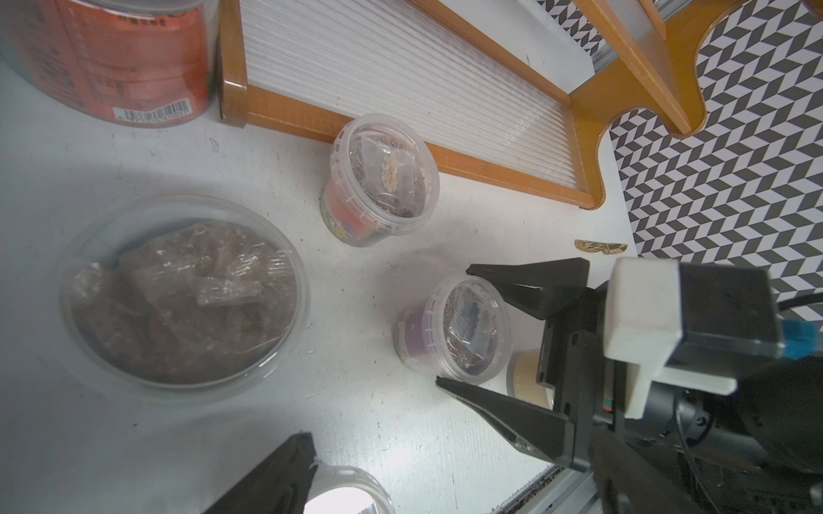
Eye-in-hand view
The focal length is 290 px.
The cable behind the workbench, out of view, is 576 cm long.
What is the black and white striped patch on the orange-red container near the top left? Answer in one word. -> Barcode
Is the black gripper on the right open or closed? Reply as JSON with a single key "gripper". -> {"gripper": "open"}
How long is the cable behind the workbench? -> 576 cm
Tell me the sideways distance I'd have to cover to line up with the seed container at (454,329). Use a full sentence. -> The lateral shift required before the jaws line up with the seed container at (454,329) is 1.4 cm to the right.
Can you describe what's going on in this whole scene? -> A black robotic gripper reaches in from the right over a white surface, with its fingers on either side of a small clear-lidded tub. Other round plastic containers stand around it, some with brown contents and clear packets visible through their lids. A wooden-framed piece with a ribbed pale panel lies along the top, and a black, white and grey geometric pattern shows at the upper right.
